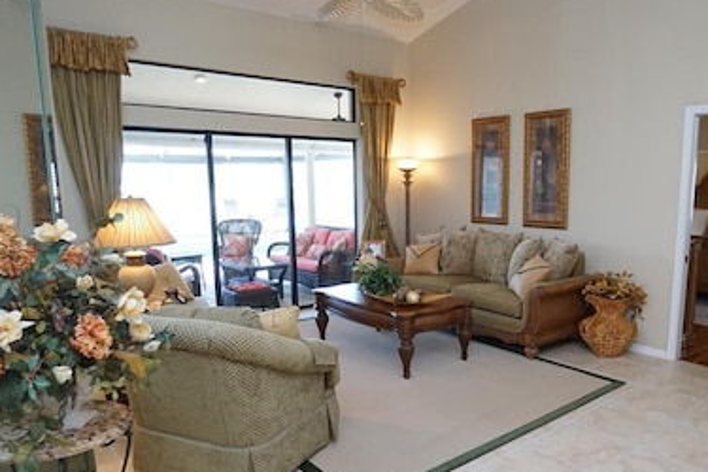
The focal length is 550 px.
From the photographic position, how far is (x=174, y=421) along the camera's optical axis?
2.77 m

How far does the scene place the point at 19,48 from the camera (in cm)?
323

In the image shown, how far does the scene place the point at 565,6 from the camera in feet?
16.6

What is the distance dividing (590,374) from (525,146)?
2495mm

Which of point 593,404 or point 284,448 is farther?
point 593,404

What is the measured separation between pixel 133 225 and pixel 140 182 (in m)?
1.70

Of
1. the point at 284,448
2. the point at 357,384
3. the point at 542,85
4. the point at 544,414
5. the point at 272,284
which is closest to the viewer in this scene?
the point at 284,448

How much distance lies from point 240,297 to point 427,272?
1941 mm

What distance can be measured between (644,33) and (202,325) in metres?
4.17

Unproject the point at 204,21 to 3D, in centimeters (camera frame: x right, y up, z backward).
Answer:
(-136, 201, -580)

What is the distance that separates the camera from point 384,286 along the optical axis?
4.60m

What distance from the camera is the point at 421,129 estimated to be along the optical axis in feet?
22.7

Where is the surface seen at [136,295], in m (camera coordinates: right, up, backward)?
(-0.69, -0.20, -1.94)

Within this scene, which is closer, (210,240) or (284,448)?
(284,448)

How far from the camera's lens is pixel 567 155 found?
5.09 m

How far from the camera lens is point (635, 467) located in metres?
2.62

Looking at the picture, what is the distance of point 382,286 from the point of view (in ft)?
15.1

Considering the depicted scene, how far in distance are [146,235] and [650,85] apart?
13.5 feet

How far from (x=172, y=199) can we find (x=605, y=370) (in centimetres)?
441

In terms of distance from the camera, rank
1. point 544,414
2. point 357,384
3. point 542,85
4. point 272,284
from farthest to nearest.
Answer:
point 272,284 > point 542,85 > point 357,384 > point 544,414

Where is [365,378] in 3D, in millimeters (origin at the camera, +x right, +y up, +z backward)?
(99, -1093, -4194)

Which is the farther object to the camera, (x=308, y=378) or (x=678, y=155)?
(x=678, y=155)

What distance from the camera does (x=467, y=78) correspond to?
20.4 feet
